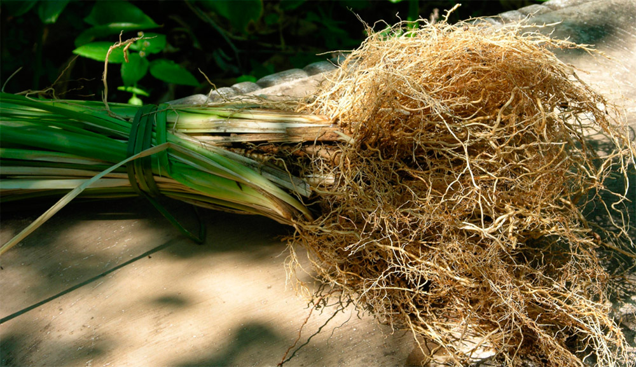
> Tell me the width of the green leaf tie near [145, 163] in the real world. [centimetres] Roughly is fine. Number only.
3
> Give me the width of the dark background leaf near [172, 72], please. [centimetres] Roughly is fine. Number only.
2
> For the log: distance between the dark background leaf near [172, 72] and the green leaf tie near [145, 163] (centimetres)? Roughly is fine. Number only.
25
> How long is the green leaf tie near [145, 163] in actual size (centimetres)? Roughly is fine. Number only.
10
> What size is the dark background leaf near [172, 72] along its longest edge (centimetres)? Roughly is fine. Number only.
5
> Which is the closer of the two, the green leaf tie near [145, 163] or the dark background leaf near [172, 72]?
green leaf tie
